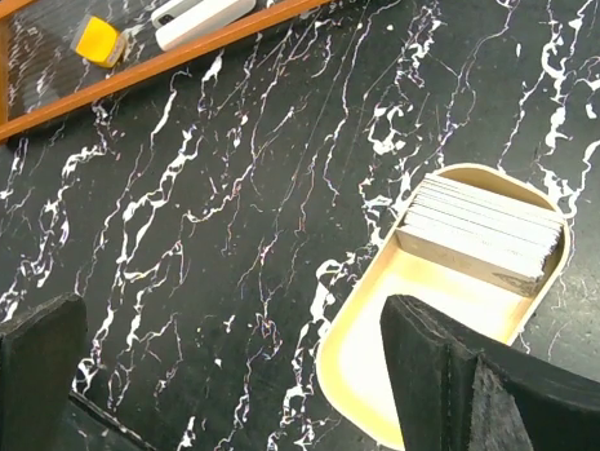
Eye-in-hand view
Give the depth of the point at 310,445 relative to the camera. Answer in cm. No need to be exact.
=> Around 38 centimeters
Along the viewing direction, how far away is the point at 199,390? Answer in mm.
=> Around 428 millimeters
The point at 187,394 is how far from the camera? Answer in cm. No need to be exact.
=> Around 43 centimeters
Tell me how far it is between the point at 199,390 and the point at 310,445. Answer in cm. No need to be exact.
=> Around 11 centimeters
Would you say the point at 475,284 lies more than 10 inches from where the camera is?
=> Yes
